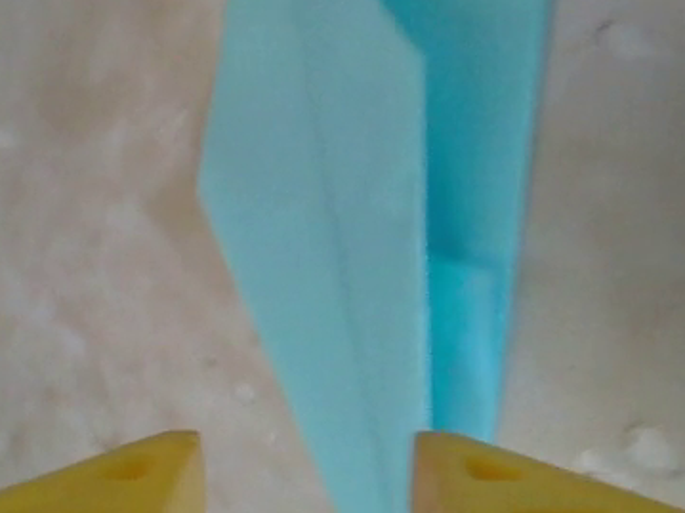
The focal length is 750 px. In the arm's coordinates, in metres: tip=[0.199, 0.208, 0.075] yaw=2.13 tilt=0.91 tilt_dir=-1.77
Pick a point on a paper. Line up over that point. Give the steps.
Paper: at (369, 138)
Going straight down, the gripper lands at: (548, 401)
Error right in the image ≈ -0.040 m
Error up in the image ≈ 0.056 m
Image right, in the arm's axes = (cos(yaw), sin(yaw)) = (cos(2.13), sin(2.13)) = (-0.531, 0.848)
Image up, in the arm's axes = (-sin(yaw), cos(yaw)) = (-0.848, -0.531)
Move = error right × image right + error up × image up = -0.040 × (-0.531, 0.848) + 0.056 × (-0.848, -0.531) = (-0.026, -0.064) m
New position = tip + move = (0.199, 0.208) + (-0.026, -0.064) = (0.173, 0.144) m
Distance to move = √((-0.026)² + (-0.064)²) = 0.069 m
Lined up already (within 0.02 m)? 0.069 ≥ 0.02, so no
